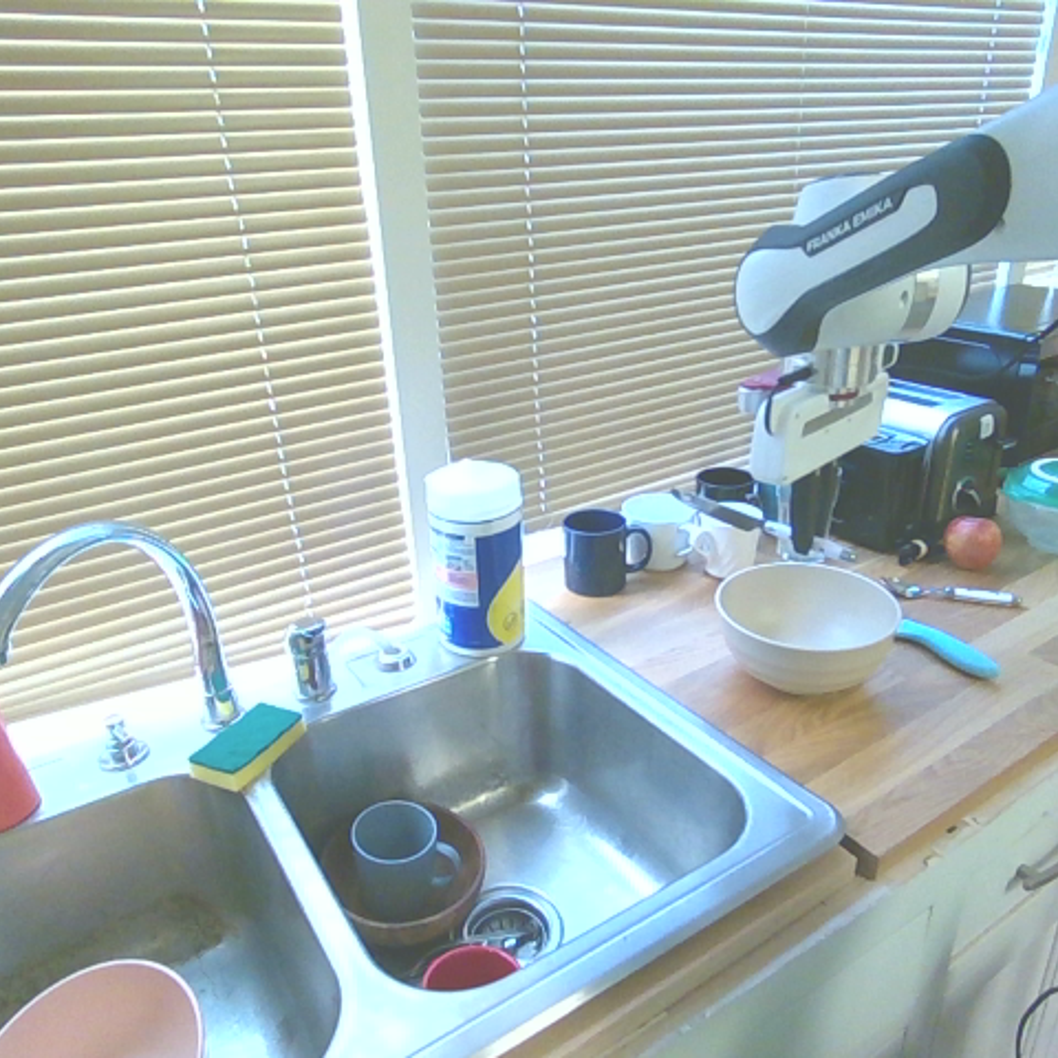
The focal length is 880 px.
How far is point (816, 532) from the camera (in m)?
0.86
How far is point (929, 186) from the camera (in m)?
0.51
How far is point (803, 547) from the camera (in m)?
0.87
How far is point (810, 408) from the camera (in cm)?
77.1
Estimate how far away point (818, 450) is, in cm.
80.3
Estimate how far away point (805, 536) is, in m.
0.86
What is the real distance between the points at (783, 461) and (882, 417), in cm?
18.1
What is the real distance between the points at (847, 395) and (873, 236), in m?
0.26
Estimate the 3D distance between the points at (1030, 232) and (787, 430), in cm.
28.8
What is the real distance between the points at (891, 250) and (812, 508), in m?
0.34
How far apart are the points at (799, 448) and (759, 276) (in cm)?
18.6
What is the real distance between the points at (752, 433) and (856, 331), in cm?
13.7
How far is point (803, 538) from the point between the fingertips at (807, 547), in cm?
2.0
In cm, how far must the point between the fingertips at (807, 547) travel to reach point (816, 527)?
2.9
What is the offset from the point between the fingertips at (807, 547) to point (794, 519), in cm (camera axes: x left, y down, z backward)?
1.9, -2.9, 1.9
